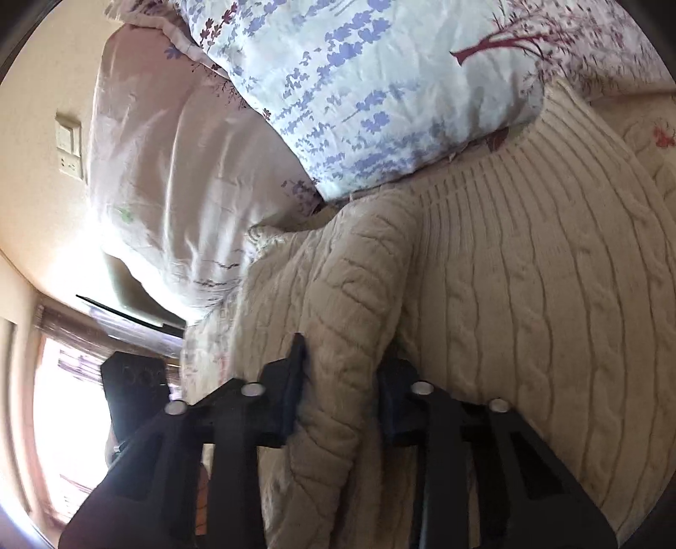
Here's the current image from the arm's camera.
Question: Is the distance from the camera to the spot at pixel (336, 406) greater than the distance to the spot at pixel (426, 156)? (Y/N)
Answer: N

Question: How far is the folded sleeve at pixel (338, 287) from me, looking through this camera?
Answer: About 10.5 cm.

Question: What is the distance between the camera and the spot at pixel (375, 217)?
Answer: Approximately 12.0 cm.

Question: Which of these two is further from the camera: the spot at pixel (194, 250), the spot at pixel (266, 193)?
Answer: I'd go with the spot at pixel (194, 250).

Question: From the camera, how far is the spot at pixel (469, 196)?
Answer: The spot at pixel (469, 196) sits about 12.2 cm away.

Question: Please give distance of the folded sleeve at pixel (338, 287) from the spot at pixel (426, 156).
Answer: roughly 9.9 cm

